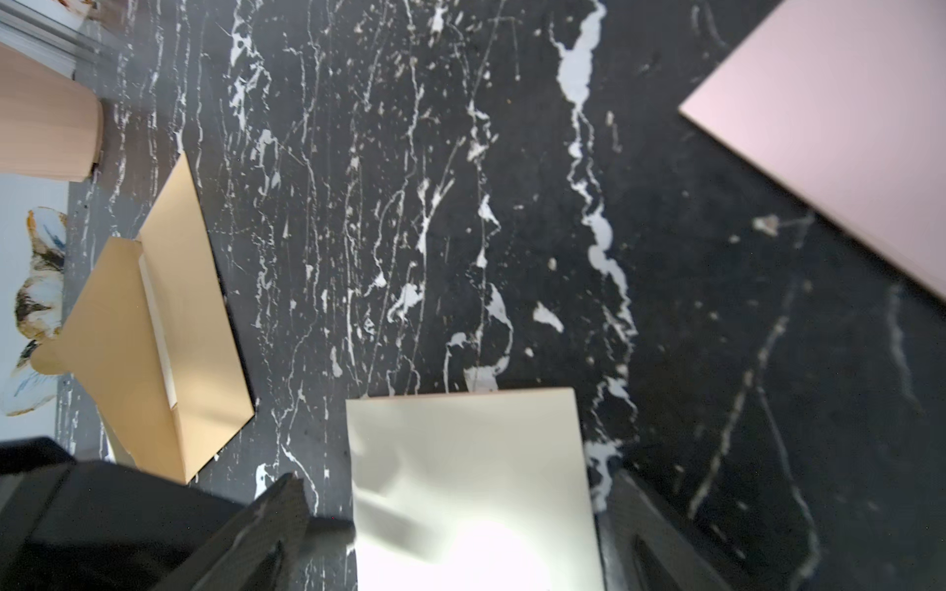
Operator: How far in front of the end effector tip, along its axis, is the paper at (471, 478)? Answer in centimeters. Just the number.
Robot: 1.8
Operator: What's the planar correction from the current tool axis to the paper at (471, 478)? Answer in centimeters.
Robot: 0.4 right / 2.1 down
